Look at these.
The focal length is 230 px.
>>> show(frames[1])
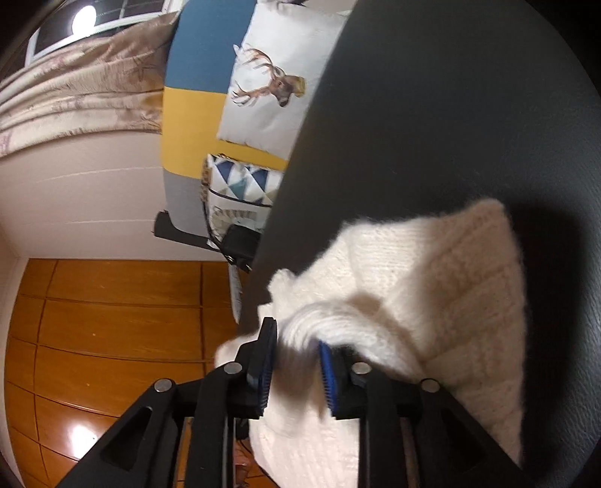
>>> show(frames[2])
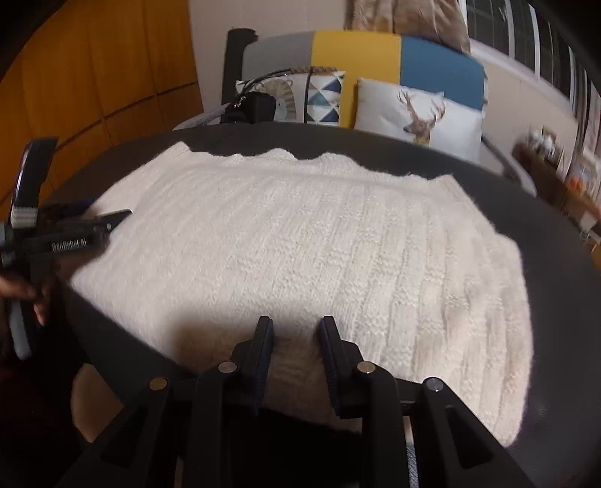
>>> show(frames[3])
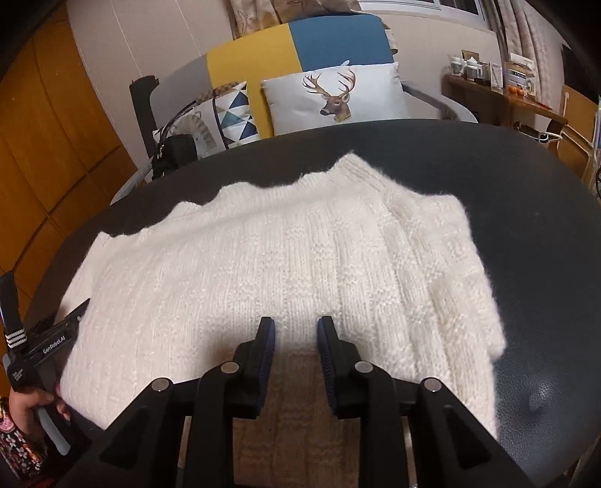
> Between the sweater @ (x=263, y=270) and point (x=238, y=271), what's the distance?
17 mm
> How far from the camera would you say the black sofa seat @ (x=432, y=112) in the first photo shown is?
84 mm
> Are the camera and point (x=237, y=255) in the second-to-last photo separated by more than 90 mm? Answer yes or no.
yes
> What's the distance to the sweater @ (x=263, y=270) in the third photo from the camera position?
140 mm
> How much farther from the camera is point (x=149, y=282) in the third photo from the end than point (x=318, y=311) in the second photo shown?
1322 mm
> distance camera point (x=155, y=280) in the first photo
1462 mm
